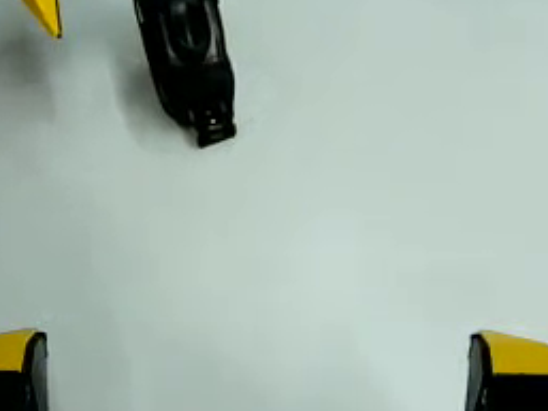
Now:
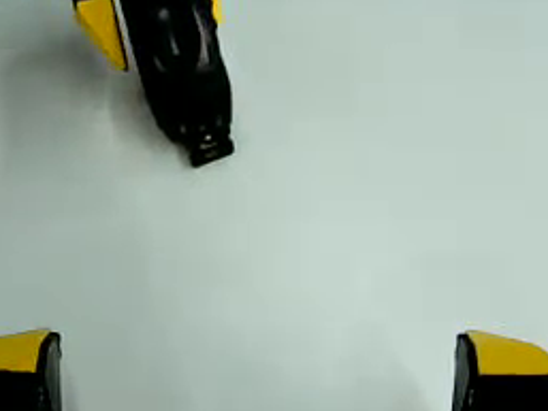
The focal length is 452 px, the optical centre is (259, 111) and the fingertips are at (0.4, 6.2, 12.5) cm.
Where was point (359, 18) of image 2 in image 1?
[346, 21]
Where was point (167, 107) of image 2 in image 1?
[174, 93]
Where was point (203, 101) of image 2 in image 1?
[208, 88]
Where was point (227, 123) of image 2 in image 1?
[230, 108]
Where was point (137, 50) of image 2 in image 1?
[147, 41]
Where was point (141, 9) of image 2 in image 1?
[154, 5]
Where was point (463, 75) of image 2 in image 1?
[443, 75]
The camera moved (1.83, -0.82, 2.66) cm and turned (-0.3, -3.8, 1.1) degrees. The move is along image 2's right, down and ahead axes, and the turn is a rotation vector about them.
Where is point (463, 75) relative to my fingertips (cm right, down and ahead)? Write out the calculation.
Match in image 1: (443, 75)
Lens distortion: too large to triangulate
Depth by eye ≈ 26.4 cm
Right of the camera ≈ 12.9 cm
Down from the camera ≈ -2.3 cm
From the fingertips = (right, down, depth) - fingertips = (12.9, -2.3, 26.4) - (0.4, 6.2, 12.5) = (12.5, -8.5, 13.9) cm
Between the fingers? no
